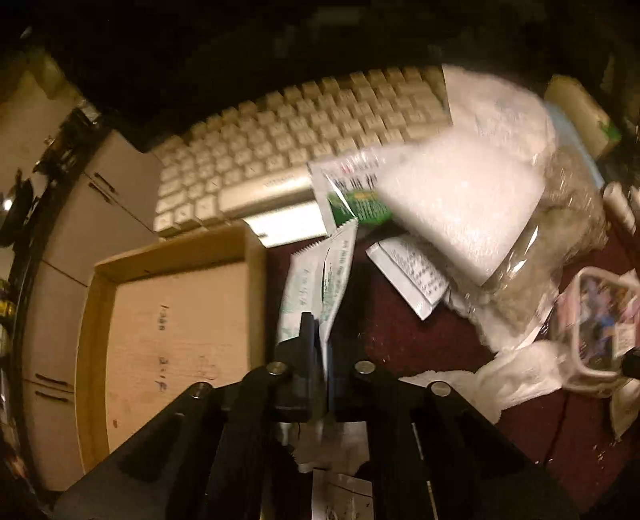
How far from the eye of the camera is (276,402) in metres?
0.07

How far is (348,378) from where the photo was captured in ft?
0.26

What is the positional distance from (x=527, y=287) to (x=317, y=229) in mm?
146

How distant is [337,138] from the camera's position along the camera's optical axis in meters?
0.18

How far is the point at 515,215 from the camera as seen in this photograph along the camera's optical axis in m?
0.09

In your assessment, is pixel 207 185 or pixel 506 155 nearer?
pixel 506 155

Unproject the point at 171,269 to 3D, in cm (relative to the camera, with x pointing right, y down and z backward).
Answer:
(-12.7, 0.7, -19.0)

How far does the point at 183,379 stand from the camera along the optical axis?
0.15 metres

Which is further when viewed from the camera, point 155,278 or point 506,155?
point 155,278

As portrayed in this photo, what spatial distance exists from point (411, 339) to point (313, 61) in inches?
9.82

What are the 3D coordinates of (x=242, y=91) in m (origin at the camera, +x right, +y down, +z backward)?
(-0.075, -0.171, -0.197)

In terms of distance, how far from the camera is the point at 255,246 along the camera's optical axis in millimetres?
159

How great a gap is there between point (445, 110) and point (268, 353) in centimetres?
24.1

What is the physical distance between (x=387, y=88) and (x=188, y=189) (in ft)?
0.68

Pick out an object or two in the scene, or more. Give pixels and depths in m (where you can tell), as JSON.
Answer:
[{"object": "beige keyboard", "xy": [296, 140], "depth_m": 0.186}, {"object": "white-and-green soft packet", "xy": [320, 276]}, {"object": "white sponge block", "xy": [460, 212], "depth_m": 0.092}, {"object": "open cardboard box", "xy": [176, 320], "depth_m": 0.172}]

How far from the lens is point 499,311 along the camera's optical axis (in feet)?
0.34

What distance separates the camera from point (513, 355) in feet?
0.32
